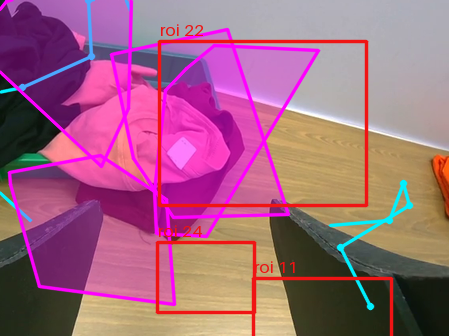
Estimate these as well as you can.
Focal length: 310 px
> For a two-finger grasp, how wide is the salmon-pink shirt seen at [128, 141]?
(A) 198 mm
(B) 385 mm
A
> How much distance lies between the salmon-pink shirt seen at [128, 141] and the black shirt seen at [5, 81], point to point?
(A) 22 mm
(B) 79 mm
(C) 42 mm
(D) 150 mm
D
